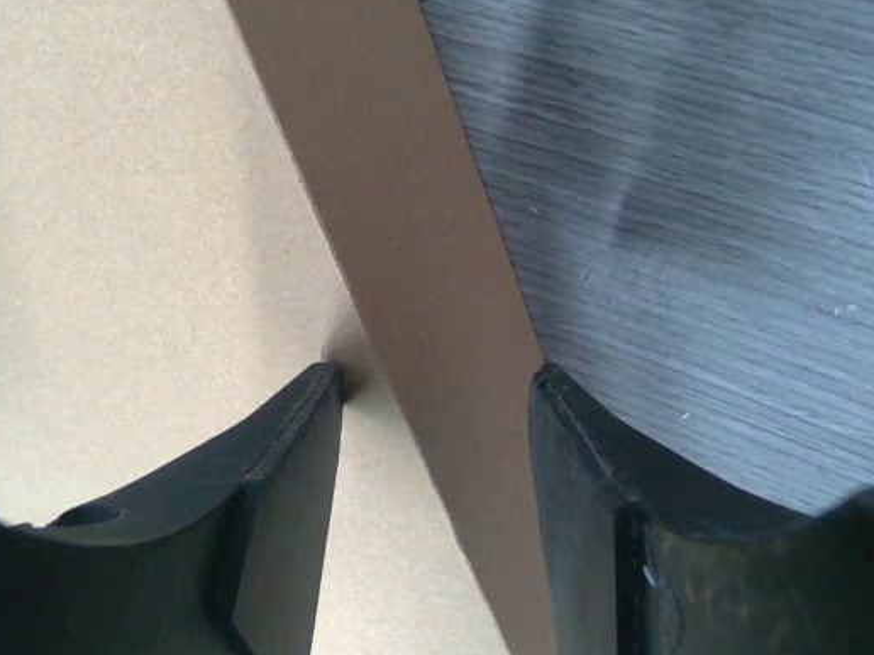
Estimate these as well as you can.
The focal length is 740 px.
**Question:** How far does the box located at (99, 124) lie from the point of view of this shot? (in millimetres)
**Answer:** 144 mm.

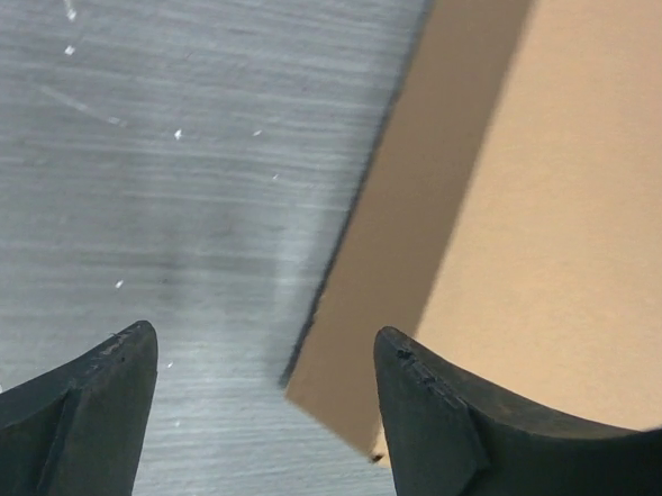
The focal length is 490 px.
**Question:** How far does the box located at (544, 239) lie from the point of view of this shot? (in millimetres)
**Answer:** 202 mm.

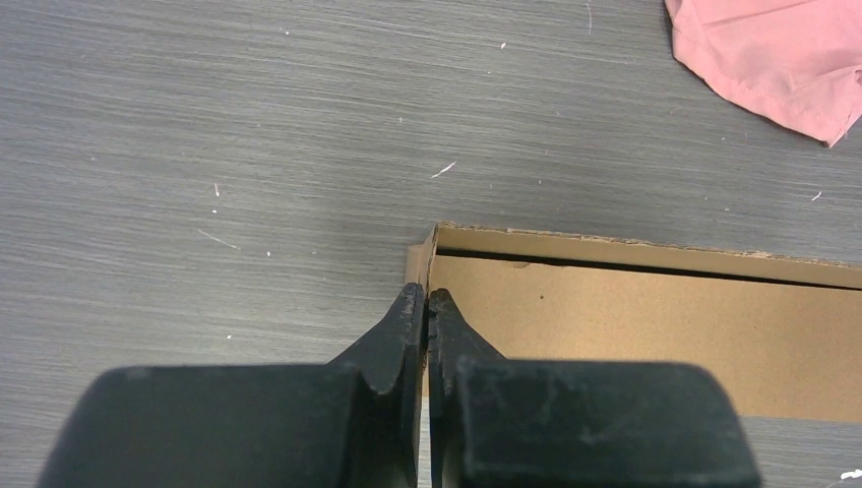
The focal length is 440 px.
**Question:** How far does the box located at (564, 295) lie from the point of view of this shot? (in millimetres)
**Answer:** 187 mm.

